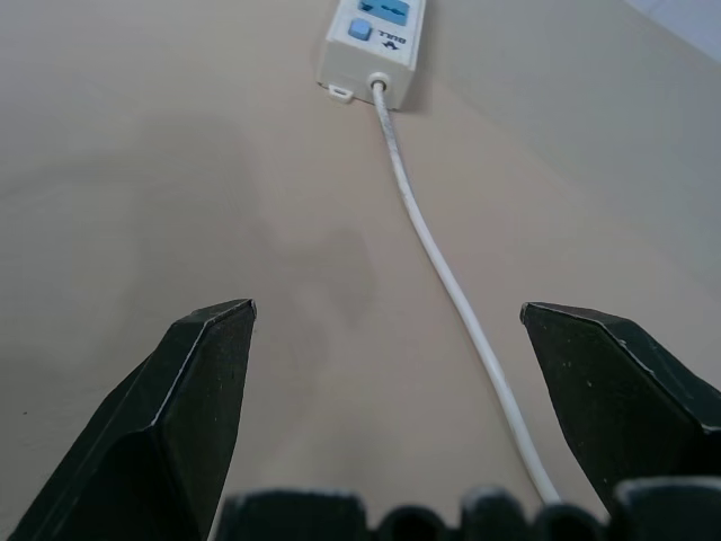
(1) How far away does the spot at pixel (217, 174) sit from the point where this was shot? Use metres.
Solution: About 0.240 metres from the camera.
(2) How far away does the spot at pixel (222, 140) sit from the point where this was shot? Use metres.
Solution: About 0.253 metres from the camera.
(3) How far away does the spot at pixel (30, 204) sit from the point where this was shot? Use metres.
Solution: About 0.196 metres from the camera.
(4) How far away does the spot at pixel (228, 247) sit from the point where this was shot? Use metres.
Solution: About 0.219 metres from the camera.
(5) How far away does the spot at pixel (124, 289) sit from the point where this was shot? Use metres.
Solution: About 0.190 metres from the camera.
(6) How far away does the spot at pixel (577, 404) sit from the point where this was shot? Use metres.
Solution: About 0.082 metres from the camera.
